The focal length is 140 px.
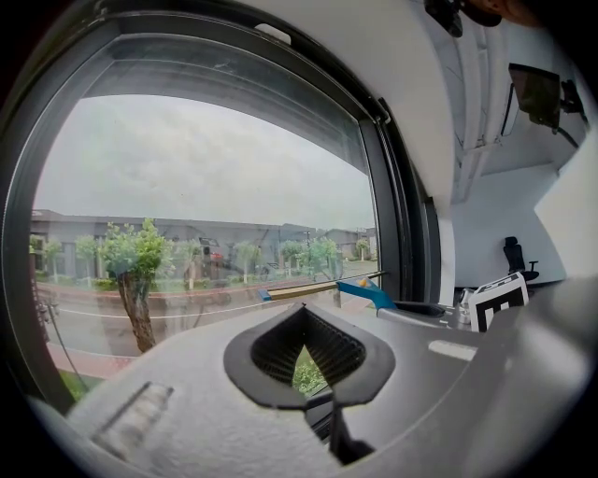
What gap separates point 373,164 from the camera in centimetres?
39.0

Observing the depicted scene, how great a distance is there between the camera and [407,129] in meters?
0.497

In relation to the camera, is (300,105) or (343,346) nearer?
(343,346)

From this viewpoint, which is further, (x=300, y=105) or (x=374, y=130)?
(x=374, y=130)

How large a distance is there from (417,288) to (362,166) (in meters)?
0.391

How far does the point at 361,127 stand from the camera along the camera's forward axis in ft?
1.345

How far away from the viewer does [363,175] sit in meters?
0.385

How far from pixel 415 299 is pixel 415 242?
0.162 metres

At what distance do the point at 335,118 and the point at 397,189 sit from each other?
0.902ft

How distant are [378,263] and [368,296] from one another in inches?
8.57

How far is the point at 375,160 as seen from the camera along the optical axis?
383 mm

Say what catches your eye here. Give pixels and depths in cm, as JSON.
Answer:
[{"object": "squeegee", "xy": [360, 291], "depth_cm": 20.9}]

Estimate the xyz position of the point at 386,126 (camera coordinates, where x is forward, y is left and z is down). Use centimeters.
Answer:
(36.1, -29.0, -36.8)

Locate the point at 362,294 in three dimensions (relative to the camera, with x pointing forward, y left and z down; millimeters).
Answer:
(207, -99, 96)

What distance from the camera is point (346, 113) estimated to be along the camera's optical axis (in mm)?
374

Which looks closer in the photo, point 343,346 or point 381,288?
point 343,346

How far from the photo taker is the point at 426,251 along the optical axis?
311mm

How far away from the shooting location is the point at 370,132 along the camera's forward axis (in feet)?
1.262
